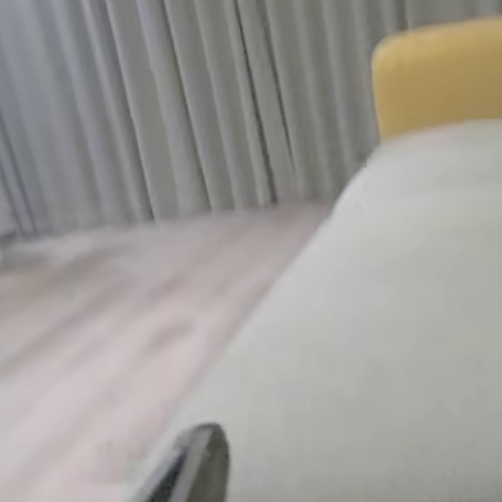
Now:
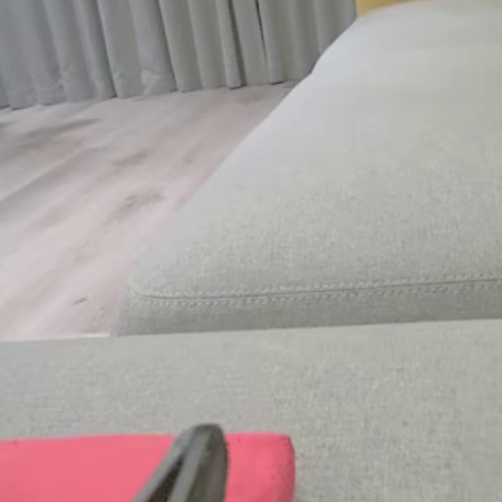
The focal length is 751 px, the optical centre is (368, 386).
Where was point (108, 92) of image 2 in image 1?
[146, 214]
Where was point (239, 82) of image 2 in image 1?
[270, 201]
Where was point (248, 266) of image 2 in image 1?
[250, 485]
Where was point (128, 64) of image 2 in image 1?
[165, 188]
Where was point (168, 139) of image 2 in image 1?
[200, 263]
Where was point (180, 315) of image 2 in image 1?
out of view
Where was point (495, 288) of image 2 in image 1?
out of view
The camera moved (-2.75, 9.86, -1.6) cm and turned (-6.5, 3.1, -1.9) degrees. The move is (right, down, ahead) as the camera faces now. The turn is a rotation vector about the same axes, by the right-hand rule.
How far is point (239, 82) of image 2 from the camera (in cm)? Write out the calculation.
In image 1: (270, 201)
Lens distortion: small
Corrected for the turn = (270, 201) rotated by (6.5, -3.1, 1.9) degrees = (232, 102)
Parallax in y = 102 - 82 = 20 px
Pixels from centre = 102 - 386 = -284 px
Depth = (focal length * move down - pixels from centre * move ahead) / parallax = (751 * 9.86 - (-284) * (-1.6)) / 20 = (7404.86 - 454.4) / 20 = 6950.46 / 20 = 347.5 cm
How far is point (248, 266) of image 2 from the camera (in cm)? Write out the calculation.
In image 1: (250, 485)
Lens distortion: small
Corrected for the turn = (250, 485) rotated by (6.5, -3.1, 1.9) degrees = (207, 395)
Parallax in y = 395 - 266 = 129 px
Pixels from centre = 395 - 386 = 9 px
Depth = (focal length * move down - pixels from centre * move ahead) / parallax = (751 * 9.86 - 9 * (-1.6)) / 129 = (7404.86 - (-14.4)) / 129 = 7419.26 / 129 = 57.5 cm
